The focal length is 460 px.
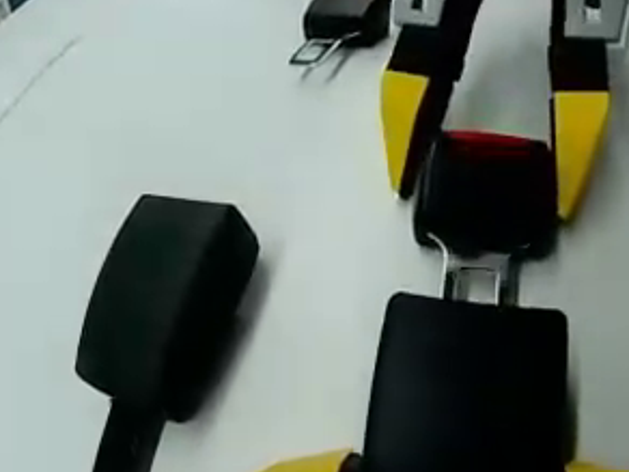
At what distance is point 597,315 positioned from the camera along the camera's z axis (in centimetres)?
13.0

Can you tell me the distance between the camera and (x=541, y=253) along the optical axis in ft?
0.49

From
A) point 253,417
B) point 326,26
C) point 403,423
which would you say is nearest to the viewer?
point 403,423

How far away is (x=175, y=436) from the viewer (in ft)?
0.46

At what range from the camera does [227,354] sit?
15.6cm

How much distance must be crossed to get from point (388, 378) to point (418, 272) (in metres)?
0.06

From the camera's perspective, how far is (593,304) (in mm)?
133

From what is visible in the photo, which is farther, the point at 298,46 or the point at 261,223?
the point at 298,46

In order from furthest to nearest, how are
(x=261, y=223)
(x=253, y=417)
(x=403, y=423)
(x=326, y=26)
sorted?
(x=326, y=26), (x=261, y=223), (x=253, y=417), (x=403, y=423)

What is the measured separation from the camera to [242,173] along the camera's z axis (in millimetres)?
213

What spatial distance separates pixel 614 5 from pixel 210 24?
0.31m

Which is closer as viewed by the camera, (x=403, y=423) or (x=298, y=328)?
(x=403, y=423)

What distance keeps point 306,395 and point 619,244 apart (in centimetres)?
12.7

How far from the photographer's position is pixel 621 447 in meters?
0.10

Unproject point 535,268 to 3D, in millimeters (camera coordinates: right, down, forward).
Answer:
(77, 12, 147)

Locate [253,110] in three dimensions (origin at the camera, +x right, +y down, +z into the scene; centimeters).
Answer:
(-3.6, -6.7, 24.4)

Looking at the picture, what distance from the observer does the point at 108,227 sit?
0.21 m

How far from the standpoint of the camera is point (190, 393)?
143 millimetres

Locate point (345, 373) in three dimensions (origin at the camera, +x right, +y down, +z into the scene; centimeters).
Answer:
(0.9, 4.4, 14.1)

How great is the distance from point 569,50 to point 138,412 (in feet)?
0.65

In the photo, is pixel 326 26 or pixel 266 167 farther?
pixel 326 26

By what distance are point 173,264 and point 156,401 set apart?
0.146ft

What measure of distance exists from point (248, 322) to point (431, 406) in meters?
0.08
